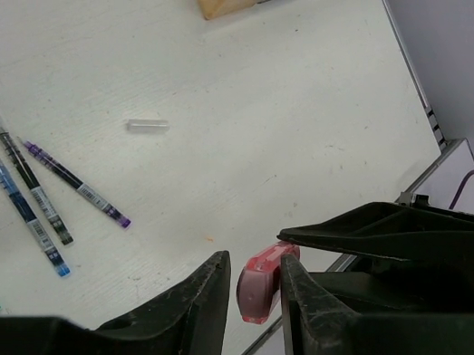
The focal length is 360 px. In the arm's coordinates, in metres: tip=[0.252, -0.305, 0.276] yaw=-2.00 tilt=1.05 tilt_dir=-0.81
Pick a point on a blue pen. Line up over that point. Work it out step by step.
Blue pen: at (16, 196)
Going straight down, the gripper lands at: (125, 247)
Gap right in the image ≈ -0.095 m
Gap up in the image ≈ 0.046 m
Image right, in the arm's axes = (cos(yaw), sin(yaw)) = (cos(-2.00), sin(-2.00)) = (-0.416, -0.909)
Image up, in the arm's axes = (-sin(yaw), cos(yaw)) = (0.909, -0.416)
Move = gap right × image right + gap up × image up = -0.095 × (-0.416, -0.909) + 0.046 × (0.909, -0.416) = (0.081, 0.067) m
Goal = tip + move = (0.252, -0.305) + (0.081, 0.067) = (0.333, -0.238) m
Length of the move = √(0.081² + 0.067²) = 0.105 m
Lined up to begin with (within 0.02 m)? 0.105 ≥ 0.02, so no
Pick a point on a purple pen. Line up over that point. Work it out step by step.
Purple pen: at (83, 189)
Going straight down, the gripper lands at: (125, 247)
Gap right in the image ≈ -0.042 m
Gap up in the image ≈ 0.056 m
Image right, in the arm's axes = (cos(yaw), sin(yaw)) = (cos(-2.00), sin(-2.00)) = (-0.416, -0.909)
Image up, in the arm's axes = (-sin(yaw), cos(yaw)) = (0.909, -0.416)
Move = gap right × image right + gap up × image up = -0.042 × (-0.416, -0.909) + 0.056 × (0.909, -0.416) = (0.068, 0.015) m
Goal = tip + move = (0.252, -0.305) + (0.068, 0.015) = (0.320, -0.290) m
Length of the move = √(0.068² + 0.015²) = 0.070 m
Lined up to begin with (within 0.02 m)? 0.070 ≥ 0.02, so no
